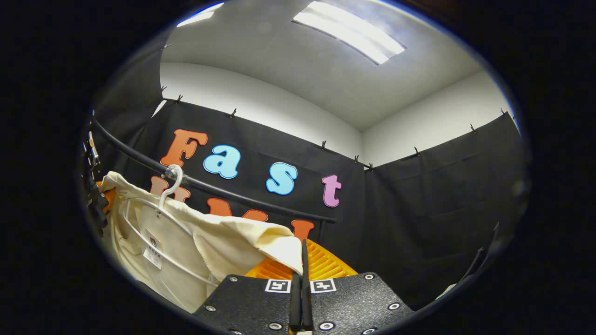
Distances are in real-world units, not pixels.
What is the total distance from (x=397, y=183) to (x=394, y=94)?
5.431 feet

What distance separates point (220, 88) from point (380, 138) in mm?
2445

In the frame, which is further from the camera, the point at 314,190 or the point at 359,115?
the point at 359,115

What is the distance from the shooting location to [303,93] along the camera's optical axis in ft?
6.862

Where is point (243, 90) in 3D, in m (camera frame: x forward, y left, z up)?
(1.538, 0.699, 1.159)

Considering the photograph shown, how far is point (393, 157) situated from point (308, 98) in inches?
65.98

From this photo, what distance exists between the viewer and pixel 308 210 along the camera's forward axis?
1.028m

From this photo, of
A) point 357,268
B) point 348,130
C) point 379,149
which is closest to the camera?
point 357,268

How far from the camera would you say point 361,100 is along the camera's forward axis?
1.977m

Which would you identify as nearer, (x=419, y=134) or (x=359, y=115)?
(x=419, y=134)

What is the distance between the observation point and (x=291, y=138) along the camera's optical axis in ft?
3.892

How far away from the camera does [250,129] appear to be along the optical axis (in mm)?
1062

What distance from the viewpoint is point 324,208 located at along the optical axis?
109.3 centimetres

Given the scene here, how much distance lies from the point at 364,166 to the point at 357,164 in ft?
0.530

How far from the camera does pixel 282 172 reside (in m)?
1.047

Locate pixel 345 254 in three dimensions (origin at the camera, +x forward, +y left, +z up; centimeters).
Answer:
(99.3, -38.2, -77.5)

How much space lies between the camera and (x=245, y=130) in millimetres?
1039

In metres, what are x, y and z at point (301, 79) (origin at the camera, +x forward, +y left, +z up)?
(1.824, -0.039, 1.547)

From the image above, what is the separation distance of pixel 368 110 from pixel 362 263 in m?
2.437

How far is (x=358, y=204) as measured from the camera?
1.234 m

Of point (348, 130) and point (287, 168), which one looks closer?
point (287, 168)

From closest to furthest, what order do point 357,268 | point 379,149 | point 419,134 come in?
point 357,268, point 419,134, point 379,149

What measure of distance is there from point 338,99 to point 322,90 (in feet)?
1.014
